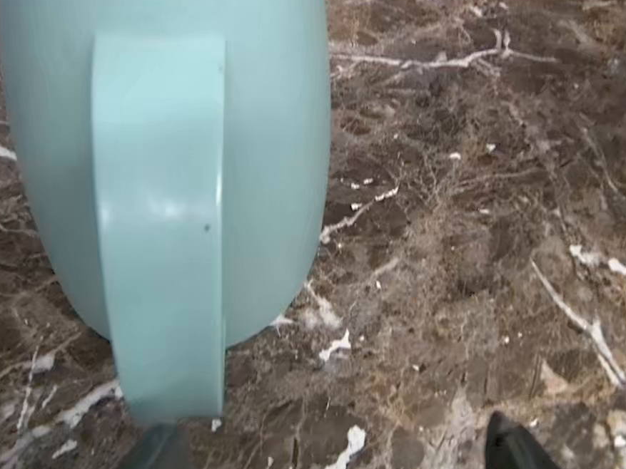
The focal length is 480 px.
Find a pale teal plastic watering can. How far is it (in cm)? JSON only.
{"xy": [165, 63], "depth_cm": 10.9}
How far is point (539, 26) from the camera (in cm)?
41.8
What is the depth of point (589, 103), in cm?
36.8
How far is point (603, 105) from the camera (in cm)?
37.0
